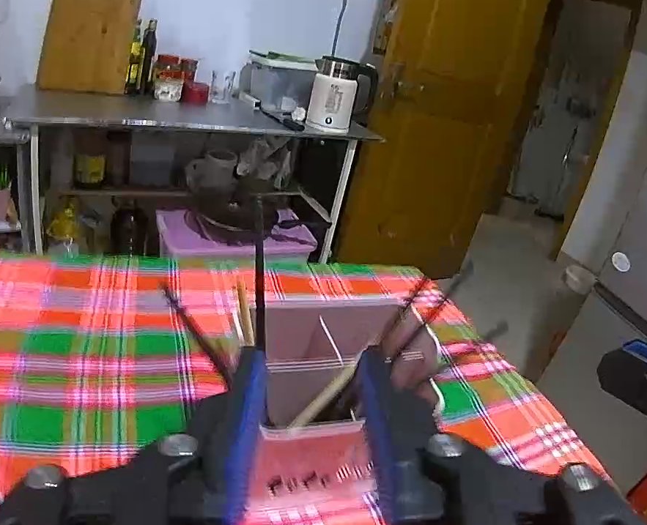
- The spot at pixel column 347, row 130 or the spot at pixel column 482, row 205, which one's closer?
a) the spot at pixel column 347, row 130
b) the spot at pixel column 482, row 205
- a)
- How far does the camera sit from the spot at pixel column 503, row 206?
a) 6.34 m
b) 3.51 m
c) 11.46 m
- b)
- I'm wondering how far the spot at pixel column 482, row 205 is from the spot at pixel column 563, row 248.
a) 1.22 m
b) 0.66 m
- a)
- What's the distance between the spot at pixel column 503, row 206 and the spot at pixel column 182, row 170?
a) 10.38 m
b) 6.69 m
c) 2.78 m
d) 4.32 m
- c)
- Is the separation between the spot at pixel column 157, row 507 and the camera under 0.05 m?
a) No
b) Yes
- a)
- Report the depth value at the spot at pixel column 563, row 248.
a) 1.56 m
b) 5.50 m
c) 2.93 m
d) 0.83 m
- c)
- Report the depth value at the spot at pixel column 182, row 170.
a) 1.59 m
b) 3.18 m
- a)
